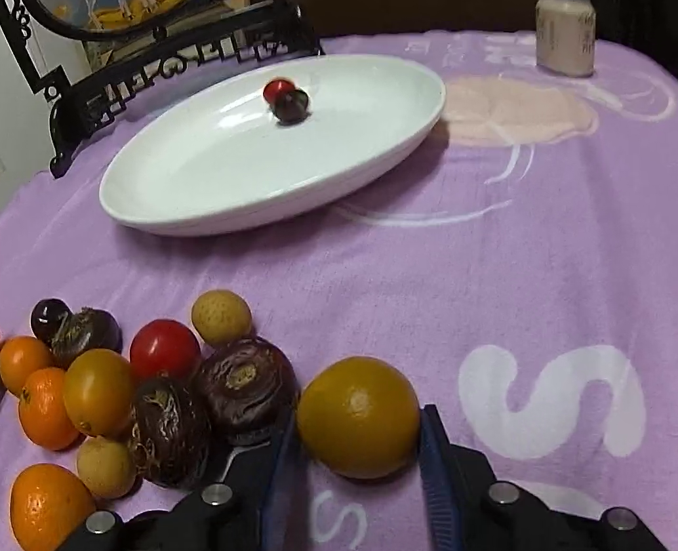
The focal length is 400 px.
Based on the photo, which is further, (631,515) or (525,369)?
(525,369)

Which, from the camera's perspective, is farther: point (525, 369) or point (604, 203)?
point (604, 203)

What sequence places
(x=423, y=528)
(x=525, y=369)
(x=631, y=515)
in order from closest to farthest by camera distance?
1. (x=631, y=515)
2. (x=423, y=528)
3. (x=525, y=369)

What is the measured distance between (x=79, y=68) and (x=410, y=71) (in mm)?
1494

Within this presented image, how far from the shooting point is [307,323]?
0.170 m

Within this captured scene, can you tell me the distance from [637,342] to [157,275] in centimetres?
24.0

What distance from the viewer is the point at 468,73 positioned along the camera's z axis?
35.8cm

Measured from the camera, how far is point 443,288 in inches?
6.58

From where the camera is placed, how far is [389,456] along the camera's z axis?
102 mm

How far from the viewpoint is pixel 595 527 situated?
0.194 ft

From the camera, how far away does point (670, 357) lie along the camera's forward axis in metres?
0.115

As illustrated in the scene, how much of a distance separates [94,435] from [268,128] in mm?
264

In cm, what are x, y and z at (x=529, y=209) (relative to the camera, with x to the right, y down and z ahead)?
(9.8, -3.6, 19.1)

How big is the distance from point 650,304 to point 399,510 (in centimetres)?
13.3

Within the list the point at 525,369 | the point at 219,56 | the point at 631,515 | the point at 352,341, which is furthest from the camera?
the point at 219,56

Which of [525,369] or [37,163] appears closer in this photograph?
[525,369]

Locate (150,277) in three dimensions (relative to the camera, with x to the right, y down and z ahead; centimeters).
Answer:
(-10.9, -0.1, 21.6)

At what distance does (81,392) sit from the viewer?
130mm

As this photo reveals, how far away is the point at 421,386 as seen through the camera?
13.8 cm

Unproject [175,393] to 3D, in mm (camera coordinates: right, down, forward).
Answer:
(-53, 37, 119)

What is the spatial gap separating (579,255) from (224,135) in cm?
29.0

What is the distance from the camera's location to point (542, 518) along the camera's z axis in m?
0.060

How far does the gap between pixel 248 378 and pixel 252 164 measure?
7.21 inches
